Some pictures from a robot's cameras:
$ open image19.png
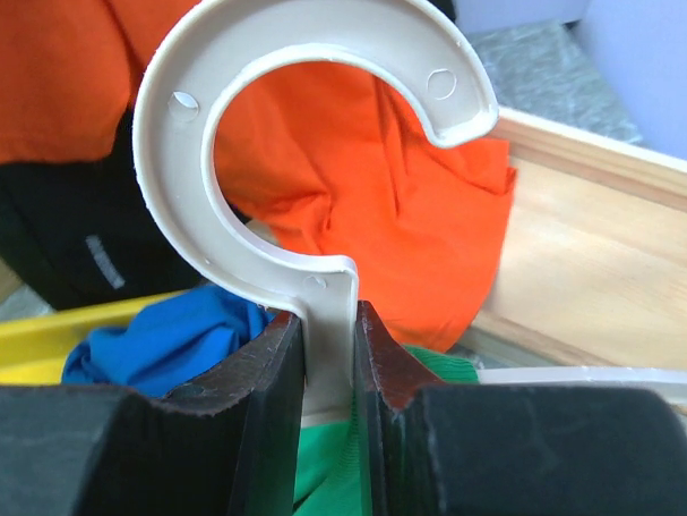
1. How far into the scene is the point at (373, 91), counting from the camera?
42 centimeters or so.
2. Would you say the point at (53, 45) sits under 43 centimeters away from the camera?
yes
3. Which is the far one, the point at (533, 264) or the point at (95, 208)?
Probably the point at (533, 264).
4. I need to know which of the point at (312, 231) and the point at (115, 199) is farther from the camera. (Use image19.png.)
It would be the point at (312, 231).
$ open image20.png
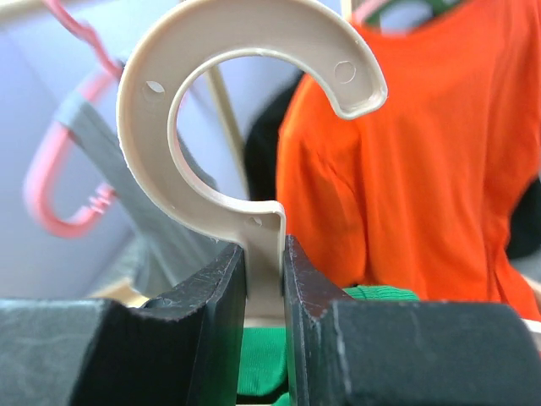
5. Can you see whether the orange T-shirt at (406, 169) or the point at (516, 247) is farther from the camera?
Farther: the point at (516, 247)
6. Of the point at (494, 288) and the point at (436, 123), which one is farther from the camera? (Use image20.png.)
My answer is the point at (494, 288).
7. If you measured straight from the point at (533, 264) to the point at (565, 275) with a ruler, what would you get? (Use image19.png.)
Straight line: 3 centimeters.
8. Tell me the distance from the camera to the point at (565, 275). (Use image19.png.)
41 centimeters, roughly.
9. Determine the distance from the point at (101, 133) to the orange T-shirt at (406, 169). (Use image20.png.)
~35 centimeters
